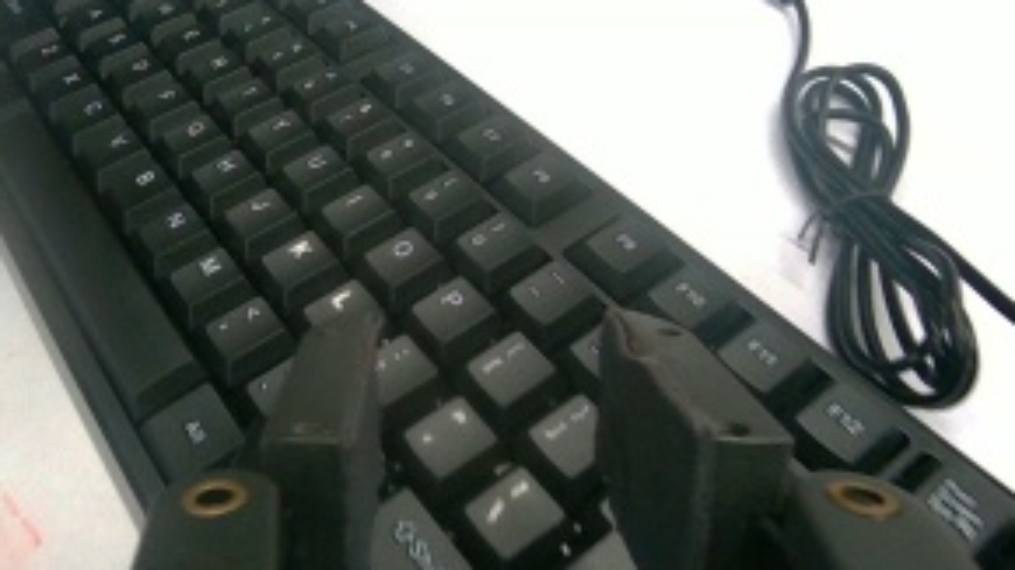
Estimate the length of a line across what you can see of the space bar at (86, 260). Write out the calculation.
True size ~ 1.6 cm
Edges: (57, 279), (116, 242)
Size in the image = sqrt((116 - 57)**2 + (279 - 242)**2) = 70 px
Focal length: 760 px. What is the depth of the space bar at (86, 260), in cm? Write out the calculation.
Distance = focal length * true size / size in the image = 760 * 1.6 / 70 = 17.4 cm
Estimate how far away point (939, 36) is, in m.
0.253
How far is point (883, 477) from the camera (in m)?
0.134
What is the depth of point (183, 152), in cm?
19.8
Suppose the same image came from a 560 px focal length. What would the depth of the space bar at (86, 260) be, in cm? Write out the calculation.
Distance = focal length * true size / size in the image = 560 * 1.6 / 70 = 12.8 cm
